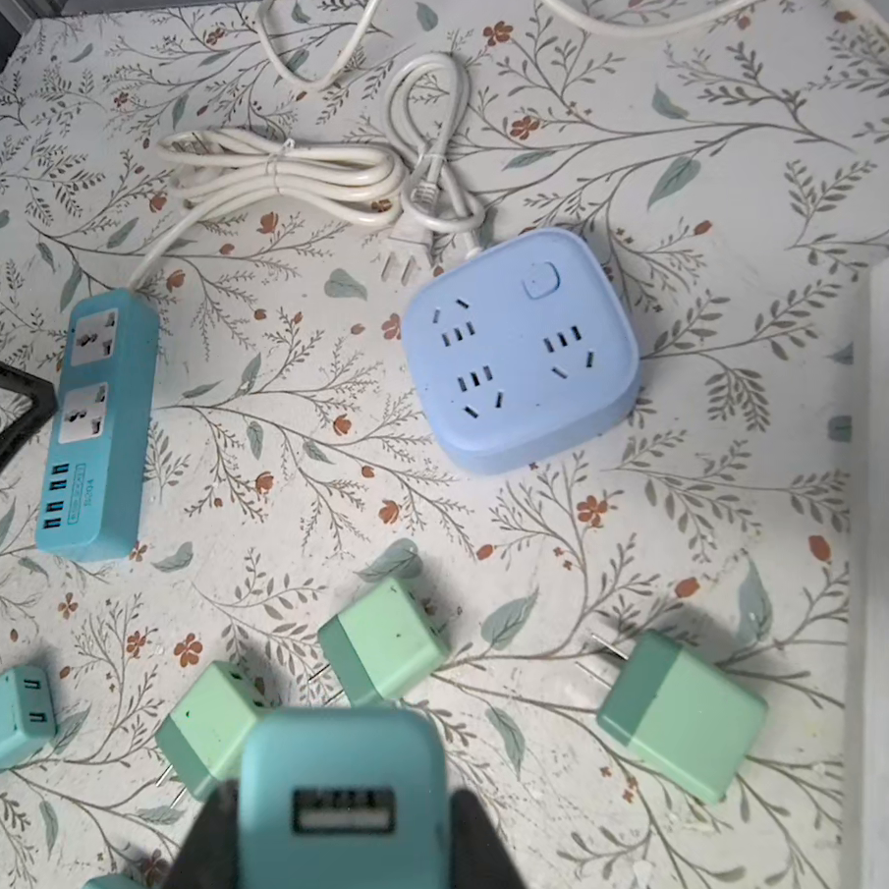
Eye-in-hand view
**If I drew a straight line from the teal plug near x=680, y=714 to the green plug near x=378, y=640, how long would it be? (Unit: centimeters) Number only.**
11.9

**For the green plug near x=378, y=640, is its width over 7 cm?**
no

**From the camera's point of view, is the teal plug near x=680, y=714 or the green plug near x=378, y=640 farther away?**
green plug

